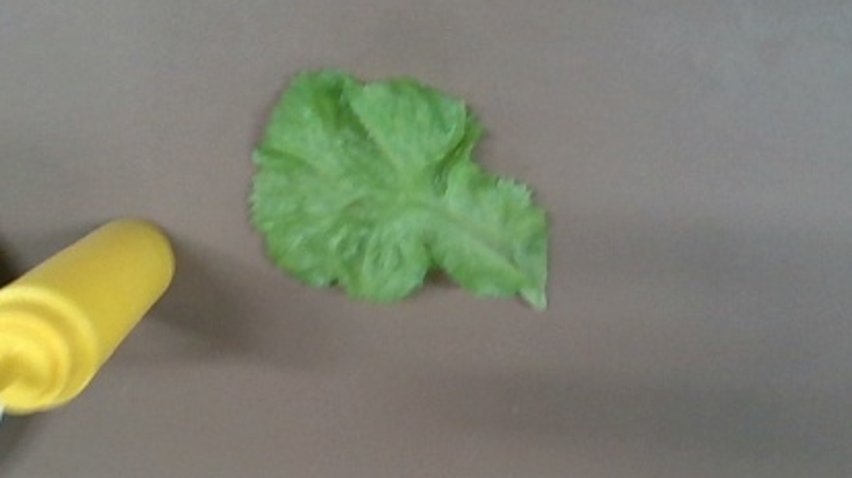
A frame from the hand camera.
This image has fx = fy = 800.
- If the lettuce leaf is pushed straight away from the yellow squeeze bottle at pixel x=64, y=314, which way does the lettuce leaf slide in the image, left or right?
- Right
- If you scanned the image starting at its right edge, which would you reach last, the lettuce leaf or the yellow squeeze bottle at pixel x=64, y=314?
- The yellow squeeze bottle
